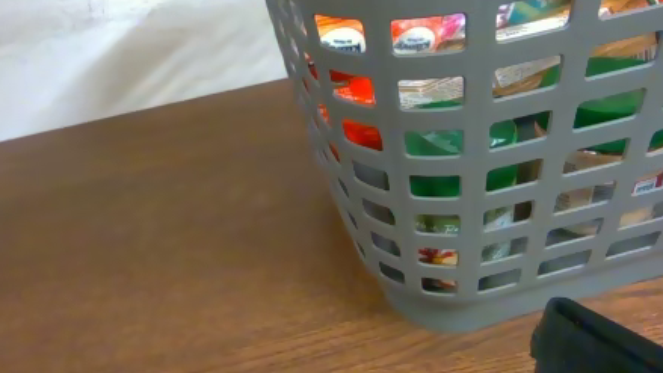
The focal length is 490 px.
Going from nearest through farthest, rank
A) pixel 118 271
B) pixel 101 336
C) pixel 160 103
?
pixel 101 336, pixel 118 271, pixel 160 103

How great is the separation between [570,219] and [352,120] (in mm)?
119

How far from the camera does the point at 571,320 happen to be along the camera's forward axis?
89 mm

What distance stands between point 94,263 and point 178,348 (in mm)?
124

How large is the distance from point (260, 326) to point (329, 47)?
0.641 feet

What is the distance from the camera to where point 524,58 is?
0.174m

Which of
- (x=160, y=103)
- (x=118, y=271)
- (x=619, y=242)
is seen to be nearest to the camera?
(x=619, y=242)

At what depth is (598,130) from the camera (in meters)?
0.205

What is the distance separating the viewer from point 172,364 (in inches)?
11.60

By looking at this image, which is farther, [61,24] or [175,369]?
[61,24]

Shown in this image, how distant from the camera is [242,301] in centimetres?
32.9

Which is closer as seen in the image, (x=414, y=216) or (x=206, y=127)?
(x=414, y=216)

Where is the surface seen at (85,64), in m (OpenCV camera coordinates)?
(-0.297, -0.147, 0.557)

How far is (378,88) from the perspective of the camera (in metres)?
0.181

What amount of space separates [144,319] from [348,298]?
138 millimetres

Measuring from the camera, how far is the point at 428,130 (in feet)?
0.625

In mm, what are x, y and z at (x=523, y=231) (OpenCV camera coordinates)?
(90, 21, 243)

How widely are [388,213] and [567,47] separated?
0.361 feet

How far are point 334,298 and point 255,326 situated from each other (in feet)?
0.175

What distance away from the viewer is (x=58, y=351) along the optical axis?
312mm

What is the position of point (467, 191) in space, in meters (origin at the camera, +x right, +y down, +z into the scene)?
(0.057, 0.002, 0.214)

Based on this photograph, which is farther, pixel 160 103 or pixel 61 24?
pixel 160 103

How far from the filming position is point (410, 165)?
0.668 feet
